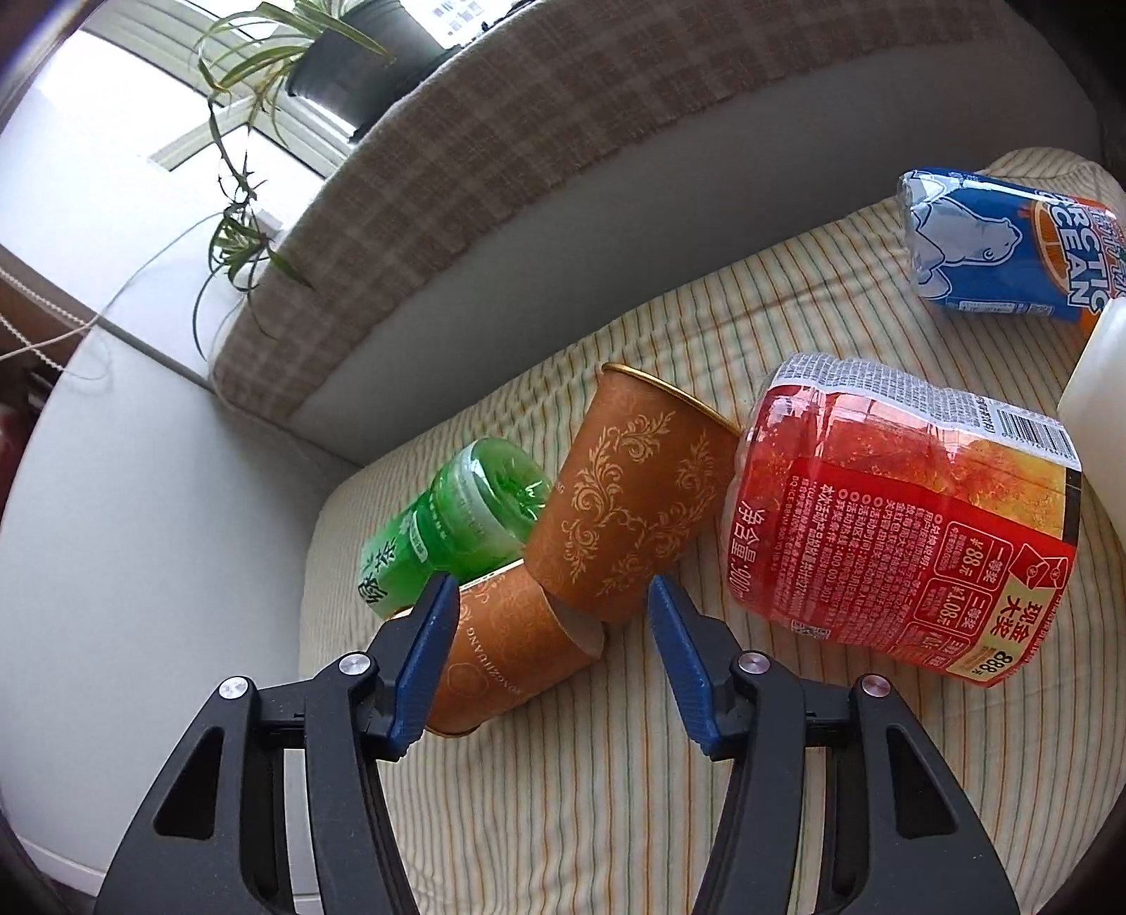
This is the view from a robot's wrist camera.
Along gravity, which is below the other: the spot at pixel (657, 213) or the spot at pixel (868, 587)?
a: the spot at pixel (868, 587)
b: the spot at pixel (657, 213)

b

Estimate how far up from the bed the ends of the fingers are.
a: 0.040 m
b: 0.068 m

b

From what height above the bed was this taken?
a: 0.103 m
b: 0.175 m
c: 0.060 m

b

